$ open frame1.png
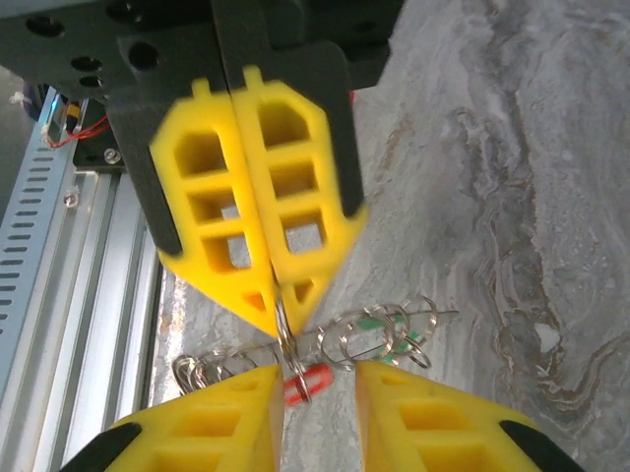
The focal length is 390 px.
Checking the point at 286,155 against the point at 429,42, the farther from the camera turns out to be the point at 429,42.
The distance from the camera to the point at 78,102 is 0.37m.
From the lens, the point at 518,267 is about 0.31m away.
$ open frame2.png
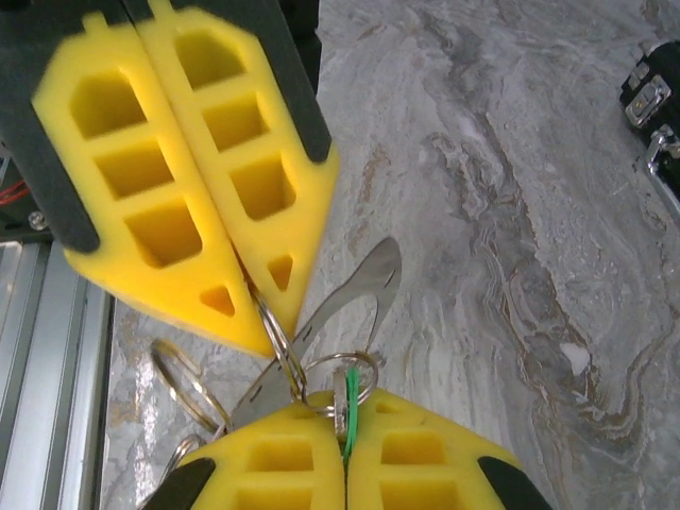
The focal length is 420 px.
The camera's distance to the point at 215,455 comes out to 0.07m.
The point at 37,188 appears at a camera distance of 0.07m.
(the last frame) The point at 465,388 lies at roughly 0.26m from the camera.
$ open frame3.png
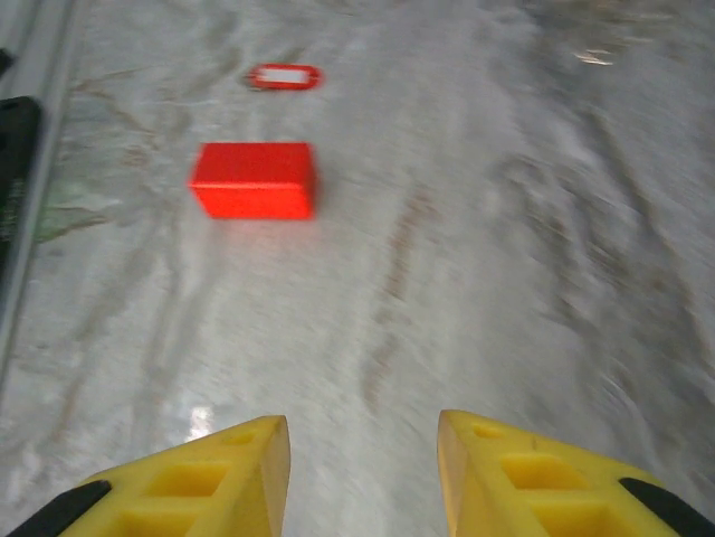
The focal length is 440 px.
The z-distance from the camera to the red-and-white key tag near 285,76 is 0.29m.
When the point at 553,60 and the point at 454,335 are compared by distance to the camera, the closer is the point at 454,335.
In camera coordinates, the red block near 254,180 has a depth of 0.22m.
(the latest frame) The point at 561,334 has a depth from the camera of 0.19m.
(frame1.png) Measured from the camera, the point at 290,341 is 0.10m away.
